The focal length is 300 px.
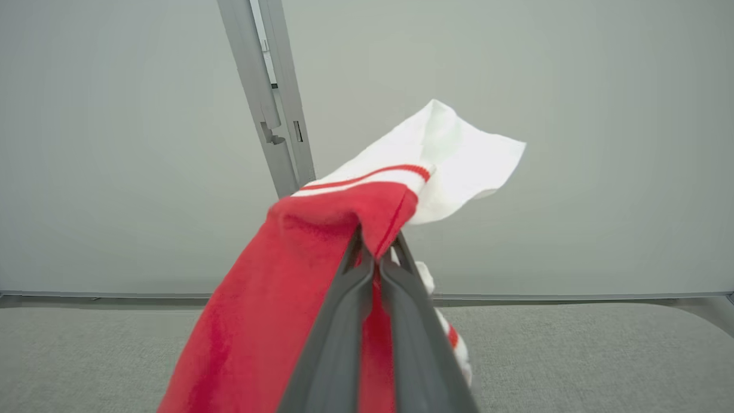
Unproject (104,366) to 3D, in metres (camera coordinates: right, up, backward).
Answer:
(-0.275, -0.167, -0.295)

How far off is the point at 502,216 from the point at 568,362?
289 mm

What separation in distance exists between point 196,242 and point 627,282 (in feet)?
3.004

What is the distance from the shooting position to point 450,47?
38.6 cm

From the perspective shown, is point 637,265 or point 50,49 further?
point 637,265

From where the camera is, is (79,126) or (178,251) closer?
(79,126)

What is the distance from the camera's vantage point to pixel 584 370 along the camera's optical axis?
27.7cm

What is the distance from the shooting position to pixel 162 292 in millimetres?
717

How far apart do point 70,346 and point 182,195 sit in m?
0.291

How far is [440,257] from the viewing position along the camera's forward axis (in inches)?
23.75

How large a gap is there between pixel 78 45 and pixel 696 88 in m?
0.882

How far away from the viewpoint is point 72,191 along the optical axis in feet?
1.813

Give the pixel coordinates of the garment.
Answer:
[319, 256]

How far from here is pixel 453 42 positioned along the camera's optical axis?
38.2 centimetres

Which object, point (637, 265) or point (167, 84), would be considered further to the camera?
point (637, 265)

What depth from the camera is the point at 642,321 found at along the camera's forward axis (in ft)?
1.070

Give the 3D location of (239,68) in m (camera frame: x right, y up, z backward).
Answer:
(-0.181, 0.196, -0.415)

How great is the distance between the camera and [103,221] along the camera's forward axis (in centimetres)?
59.2
